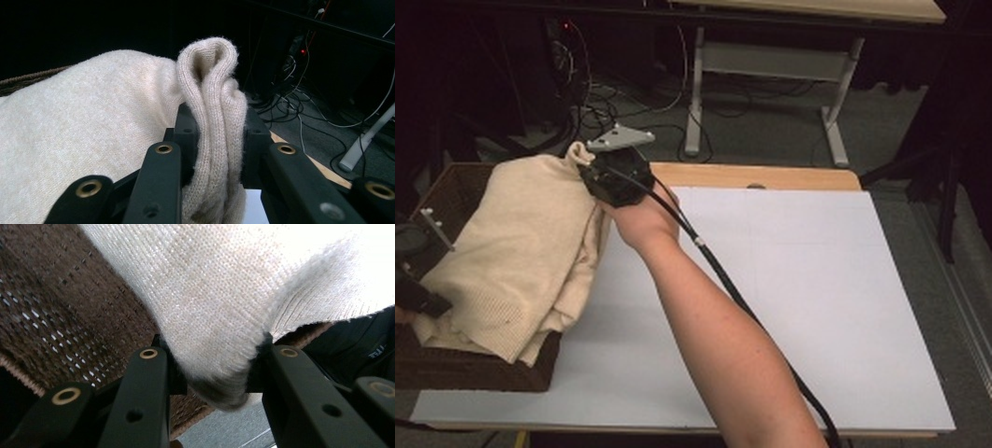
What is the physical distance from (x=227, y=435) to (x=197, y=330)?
1193 millimetres

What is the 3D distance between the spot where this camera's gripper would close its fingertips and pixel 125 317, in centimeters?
17.4

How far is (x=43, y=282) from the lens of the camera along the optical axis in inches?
9.41

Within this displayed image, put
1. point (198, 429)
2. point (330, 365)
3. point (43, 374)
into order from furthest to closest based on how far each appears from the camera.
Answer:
point (198, 429), point (330, 365), point (43, 374)

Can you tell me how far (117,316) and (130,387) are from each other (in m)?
0.209

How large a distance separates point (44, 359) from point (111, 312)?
0.095 metres

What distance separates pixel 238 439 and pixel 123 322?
110.6 centimetres

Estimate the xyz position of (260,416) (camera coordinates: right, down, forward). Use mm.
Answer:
(338, 433, 1087)

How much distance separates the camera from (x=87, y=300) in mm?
248

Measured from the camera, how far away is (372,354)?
347 mm

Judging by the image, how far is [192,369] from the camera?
0.286 feet

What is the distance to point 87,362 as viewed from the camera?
21.6cm

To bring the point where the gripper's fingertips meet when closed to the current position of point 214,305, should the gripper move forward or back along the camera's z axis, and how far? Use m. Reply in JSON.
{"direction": "back", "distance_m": 0.030}

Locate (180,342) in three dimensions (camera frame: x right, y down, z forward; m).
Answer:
(-0.007, 0.002, 0.084)

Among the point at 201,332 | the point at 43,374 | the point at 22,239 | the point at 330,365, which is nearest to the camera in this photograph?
the point at 201,332

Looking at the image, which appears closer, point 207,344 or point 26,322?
point 207,344

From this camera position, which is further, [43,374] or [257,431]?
[257,431]

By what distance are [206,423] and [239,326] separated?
3.697 ft

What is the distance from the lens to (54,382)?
169 millimetres

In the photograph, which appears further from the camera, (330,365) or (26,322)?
(330,365)

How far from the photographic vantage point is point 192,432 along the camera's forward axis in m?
1.115

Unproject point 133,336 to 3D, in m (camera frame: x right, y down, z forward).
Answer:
(-0.082, 0.000, 0.259)

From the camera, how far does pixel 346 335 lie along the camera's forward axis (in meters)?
0.348

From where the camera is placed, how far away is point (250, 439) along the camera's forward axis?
1129 mm

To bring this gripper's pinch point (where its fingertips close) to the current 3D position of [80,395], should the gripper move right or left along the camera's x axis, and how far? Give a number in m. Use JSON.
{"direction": "left", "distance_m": 0.040}

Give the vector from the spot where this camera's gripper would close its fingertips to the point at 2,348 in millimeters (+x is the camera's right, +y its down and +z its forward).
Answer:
(-153, 14, 45)

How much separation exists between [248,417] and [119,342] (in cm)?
100.5
